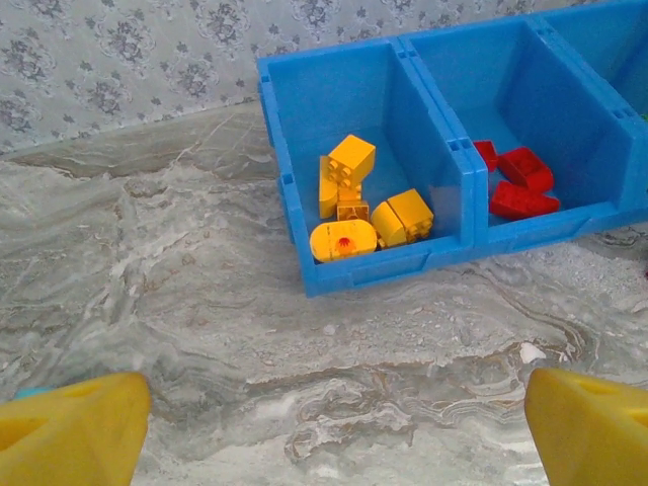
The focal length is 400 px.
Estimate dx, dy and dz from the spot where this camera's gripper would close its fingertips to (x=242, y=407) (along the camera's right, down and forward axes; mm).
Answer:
(-75, 104, 242)

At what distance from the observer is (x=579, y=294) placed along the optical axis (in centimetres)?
37.7

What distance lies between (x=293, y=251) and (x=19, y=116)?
409mm

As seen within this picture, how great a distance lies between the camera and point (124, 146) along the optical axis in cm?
51.2

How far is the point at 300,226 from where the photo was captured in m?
0.313

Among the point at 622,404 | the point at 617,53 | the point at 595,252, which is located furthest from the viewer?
the point at 617,53

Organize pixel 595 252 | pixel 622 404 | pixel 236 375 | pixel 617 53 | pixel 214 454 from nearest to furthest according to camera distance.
pixel 622 404 < pixel 214 454 < pixel 236 375 < pixel 595 252 < pixel 617 53

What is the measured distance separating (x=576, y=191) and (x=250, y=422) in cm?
38.4

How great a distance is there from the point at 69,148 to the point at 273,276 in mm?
345

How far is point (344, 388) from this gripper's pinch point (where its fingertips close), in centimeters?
26.3

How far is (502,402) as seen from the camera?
12.93 inches

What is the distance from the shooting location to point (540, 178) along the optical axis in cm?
42.2

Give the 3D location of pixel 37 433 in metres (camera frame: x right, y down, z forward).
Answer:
(-0.047, 0.031, 0.064)

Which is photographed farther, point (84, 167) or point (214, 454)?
point (84, 167)

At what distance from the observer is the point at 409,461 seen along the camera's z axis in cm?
30.9

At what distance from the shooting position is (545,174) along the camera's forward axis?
42.3 cm

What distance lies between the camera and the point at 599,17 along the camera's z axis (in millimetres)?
438

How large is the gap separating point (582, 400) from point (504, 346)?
1.012 ft

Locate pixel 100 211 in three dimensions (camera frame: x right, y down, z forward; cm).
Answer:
(-26.4, -3.8, 45.6)

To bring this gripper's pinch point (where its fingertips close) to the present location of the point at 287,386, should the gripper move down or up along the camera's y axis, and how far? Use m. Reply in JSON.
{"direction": "down", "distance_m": 0.088}

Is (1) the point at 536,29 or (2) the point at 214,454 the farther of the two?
(1) the point at 536,29

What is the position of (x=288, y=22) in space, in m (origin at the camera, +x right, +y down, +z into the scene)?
(-0.052, -0.278, 0.497)

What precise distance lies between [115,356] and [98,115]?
344 mm

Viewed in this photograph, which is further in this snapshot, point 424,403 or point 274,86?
point 274,86

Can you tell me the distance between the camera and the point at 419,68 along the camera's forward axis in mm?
392

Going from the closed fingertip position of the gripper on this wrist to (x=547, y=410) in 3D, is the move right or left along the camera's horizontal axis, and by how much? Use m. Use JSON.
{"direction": "right", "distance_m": 0.045}

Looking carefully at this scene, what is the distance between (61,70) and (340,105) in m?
0.339
